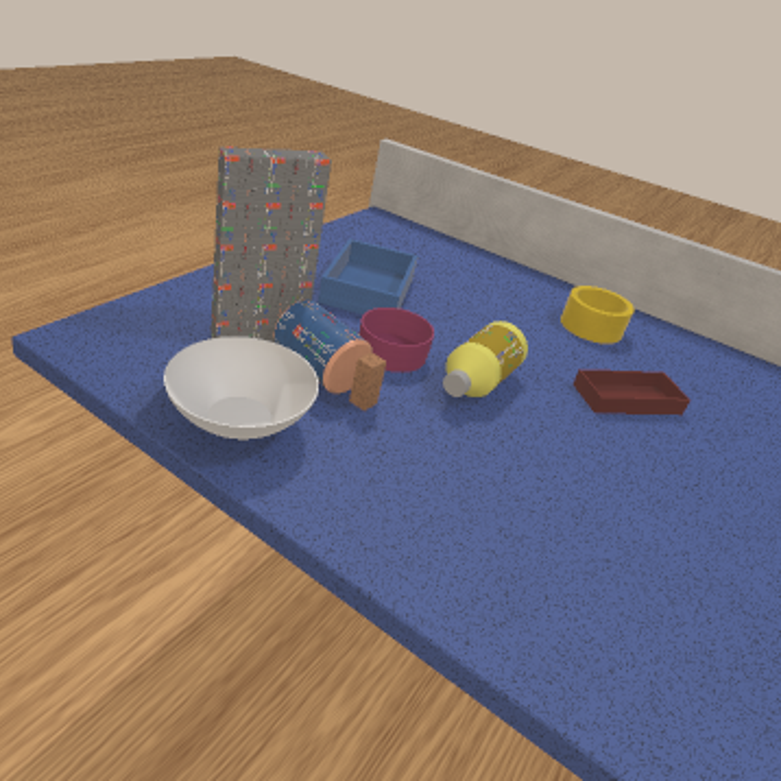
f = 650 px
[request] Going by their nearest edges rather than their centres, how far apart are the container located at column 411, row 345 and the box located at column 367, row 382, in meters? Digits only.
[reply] 0.06
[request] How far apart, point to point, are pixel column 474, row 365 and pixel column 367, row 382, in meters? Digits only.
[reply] 0.14
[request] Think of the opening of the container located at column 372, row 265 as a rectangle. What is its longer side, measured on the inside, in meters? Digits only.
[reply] 0.15
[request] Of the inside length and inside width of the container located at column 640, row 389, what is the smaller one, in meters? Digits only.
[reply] 0.06
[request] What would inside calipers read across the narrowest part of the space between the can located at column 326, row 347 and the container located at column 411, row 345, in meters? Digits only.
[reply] 0.03
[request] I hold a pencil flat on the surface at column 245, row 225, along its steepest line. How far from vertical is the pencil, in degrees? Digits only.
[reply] 0
